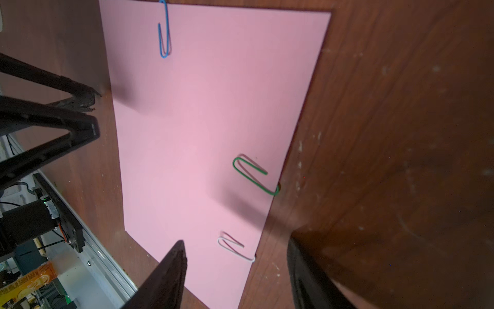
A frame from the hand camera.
[request] To centre the blue paperclip @ (165, 55) in the photo, should the blue paperclip @ (165, 55) be slid right or left, as seen from the camera?
[reply] right
[request] With y measured upward from the image's bottom edge, is the y of the green paperclip @ (263, 172) greater than the y of the blue paperclip @ (165, 55)?
[reply] no
[request] If the aim is to nudge the blue paperclip @ (165, 55) so it ends up nearer the green paperclip @ (263, 172), should the gripper contact the blue paperclip @ (165, 55) on its right or left side from the camera's perspective?
[reply] left
